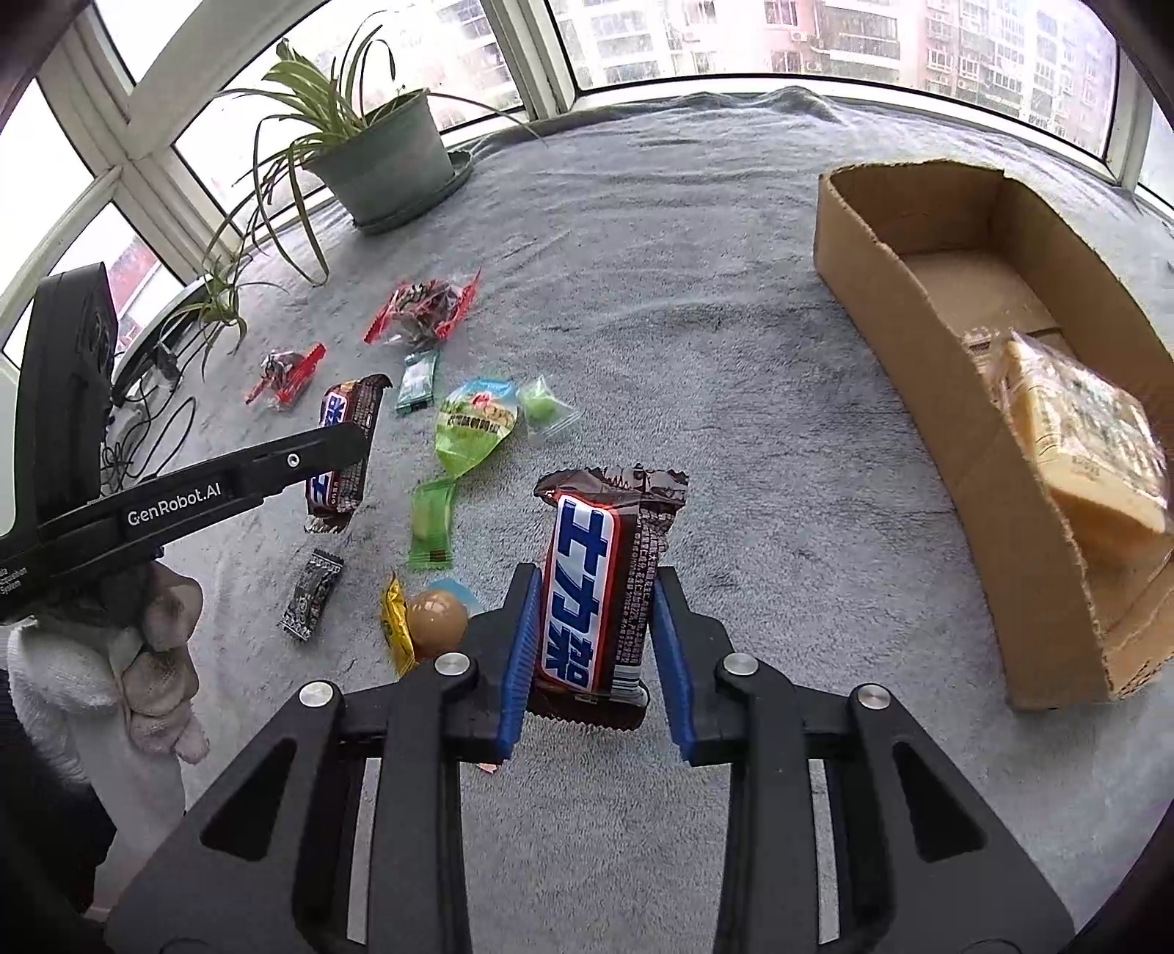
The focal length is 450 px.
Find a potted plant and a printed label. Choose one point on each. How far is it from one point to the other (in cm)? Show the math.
Potted plant: at (385, 164), depth ~ 33.0 cm
Printed label: at (580, 564), depth ~ 11.1 cm
Gap in the image plane ~ 36.6 cm
Depth gap = 33.0 - 11.1 = 21.9 cm
Total distance = sqrt(gap in the image plane**2 + depth gap**2) = sqrt(36.6**2 + 21.9**2) = 42.7 cm
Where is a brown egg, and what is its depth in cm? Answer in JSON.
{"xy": [438, 617], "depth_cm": 16.9}
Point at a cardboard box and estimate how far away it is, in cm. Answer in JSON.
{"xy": [939, 256], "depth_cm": 19.8}
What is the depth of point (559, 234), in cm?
29.4
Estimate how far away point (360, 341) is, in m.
0.30
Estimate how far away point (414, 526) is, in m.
0.20
